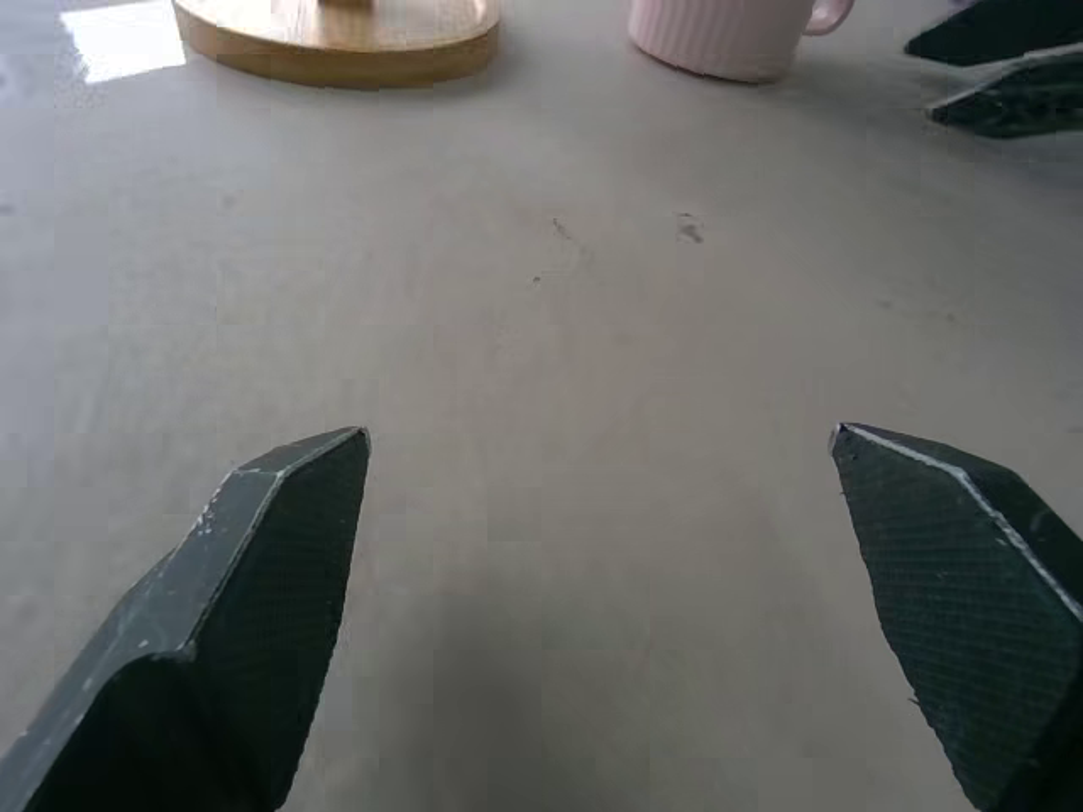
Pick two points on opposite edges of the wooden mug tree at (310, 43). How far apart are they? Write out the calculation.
Actual size ≈ 11.5 cm
Edge pixels: (188, 43), (496, 43)
Size in pixels = 496 - 188 = 308 px
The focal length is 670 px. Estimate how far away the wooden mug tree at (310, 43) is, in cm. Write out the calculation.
Distance from the camera = focal length · actual size / size in pixels = 670 · 11.5 / 308 = 25.0 cm
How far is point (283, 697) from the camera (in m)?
0.07
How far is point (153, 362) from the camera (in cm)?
13.5
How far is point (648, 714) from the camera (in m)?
0.10
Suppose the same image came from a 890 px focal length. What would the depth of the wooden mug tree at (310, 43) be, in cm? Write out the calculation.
Distance from the camera = focal length · actual size / size in pixels = 890 · 11.5 / 308 = 33.2 cm
